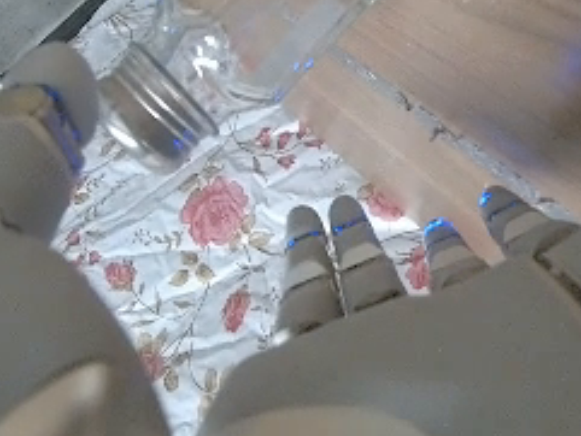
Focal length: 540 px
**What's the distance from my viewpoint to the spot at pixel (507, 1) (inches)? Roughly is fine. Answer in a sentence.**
Looking through the camera, the spot at pixel (507, 1) is about 5in away.

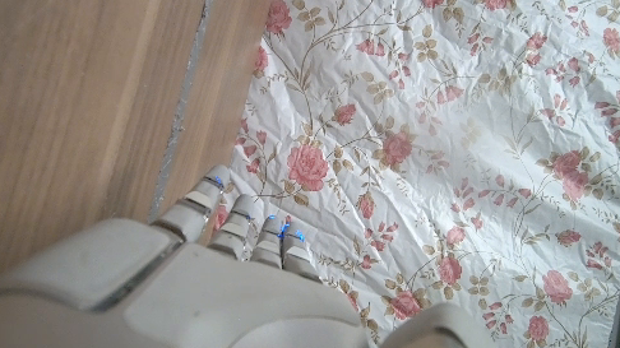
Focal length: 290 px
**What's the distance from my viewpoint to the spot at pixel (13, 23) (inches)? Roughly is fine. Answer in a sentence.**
Looking through the camera, the spot at pixel (13, 23) is about 4in away.

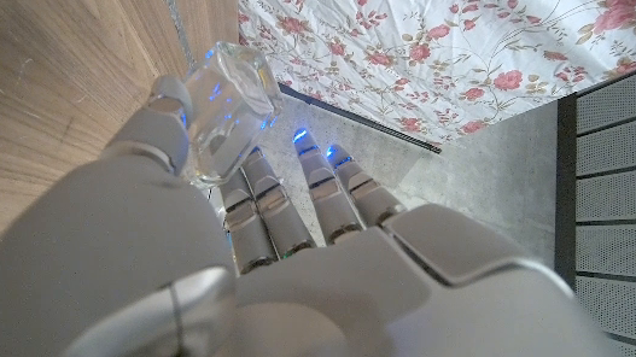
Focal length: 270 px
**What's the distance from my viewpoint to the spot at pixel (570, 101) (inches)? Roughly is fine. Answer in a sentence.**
Looking through the camera, the spot at pixel (570, 101) is about 55in away.

